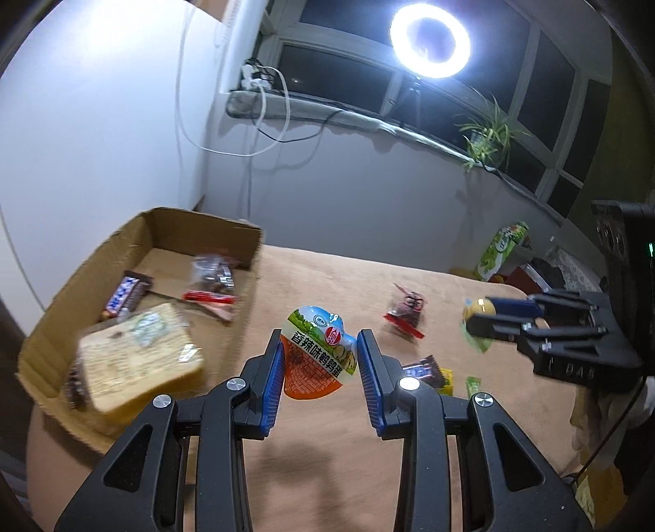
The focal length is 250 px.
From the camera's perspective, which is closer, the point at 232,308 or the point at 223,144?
the point at 232,308

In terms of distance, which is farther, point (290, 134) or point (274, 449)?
point (290, 134)

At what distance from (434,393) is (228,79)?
32.44 inches

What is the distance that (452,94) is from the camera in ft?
3.610

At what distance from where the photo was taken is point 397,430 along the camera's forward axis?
0.063 meters

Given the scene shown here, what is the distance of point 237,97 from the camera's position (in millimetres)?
522

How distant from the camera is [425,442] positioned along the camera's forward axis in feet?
0.162

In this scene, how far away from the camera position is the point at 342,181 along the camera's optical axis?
0.716m

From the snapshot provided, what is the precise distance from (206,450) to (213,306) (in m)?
0.202

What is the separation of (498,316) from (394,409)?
124mm

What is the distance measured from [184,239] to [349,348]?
0.865 feet

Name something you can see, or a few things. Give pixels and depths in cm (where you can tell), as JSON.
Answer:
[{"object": "chocolate bar", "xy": [124, 296], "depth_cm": 19.6}, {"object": "box", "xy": [88, 278]}, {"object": "brown bar", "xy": [421, 370], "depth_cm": 23.3}, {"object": "red strip", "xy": [405, 313], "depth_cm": 28.0}, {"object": "yellow cup", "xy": [479, 308], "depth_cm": 16.5}, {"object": "tan table", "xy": [327, 282], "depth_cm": 32.9}]

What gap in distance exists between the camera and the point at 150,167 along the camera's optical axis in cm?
33.9

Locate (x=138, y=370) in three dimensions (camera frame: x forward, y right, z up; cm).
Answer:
(13.7, -13.5, -7.2)

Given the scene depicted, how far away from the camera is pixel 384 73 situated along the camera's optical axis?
1060 millimetres

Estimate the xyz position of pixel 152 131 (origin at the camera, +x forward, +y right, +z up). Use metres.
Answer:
(0.304, -0.287, 0.236)

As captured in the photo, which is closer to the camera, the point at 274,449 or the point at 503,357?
the point at 274,449

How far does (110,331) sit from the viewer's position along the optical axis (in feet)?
0.497
